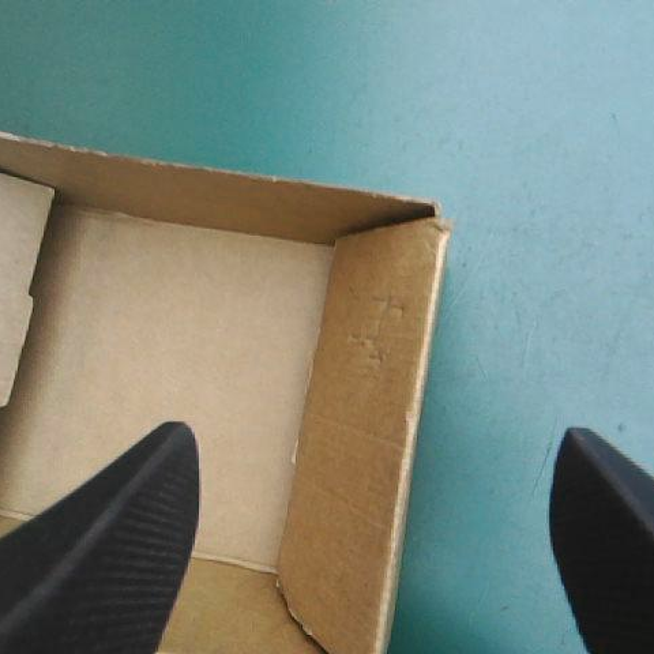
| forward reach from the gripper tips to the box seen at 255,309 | 0.24 m |
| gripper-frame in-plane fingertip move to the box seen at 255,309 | left by 0.06 m and down by 0.07 m |
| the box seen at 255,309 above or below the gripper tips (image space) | above |
